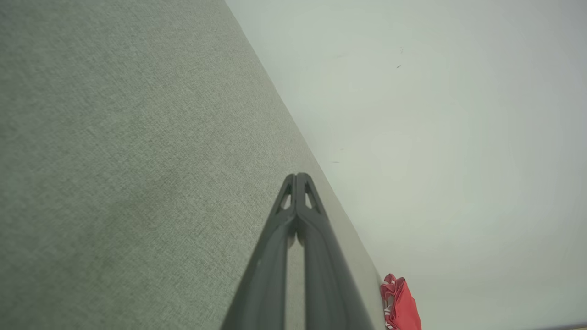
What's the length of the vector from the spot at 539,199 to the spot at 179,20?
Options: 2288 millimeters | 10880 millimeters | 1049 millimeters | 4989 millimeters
1049 millimeters
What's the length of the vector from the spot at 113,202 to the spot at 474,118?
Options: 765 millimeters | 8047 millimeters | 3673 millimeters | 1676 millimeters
765 millimeters
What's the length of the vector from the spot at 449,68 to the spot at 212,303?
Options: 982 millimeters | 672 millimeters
672 millimeters
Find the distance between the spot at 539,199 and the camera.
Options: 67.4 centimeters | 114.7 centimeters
67.4 centimeters
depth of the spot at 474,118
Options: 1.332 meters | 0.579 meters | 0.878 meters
0.579 meters
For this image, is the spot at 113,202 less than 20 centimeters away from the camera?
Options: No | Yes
Yes
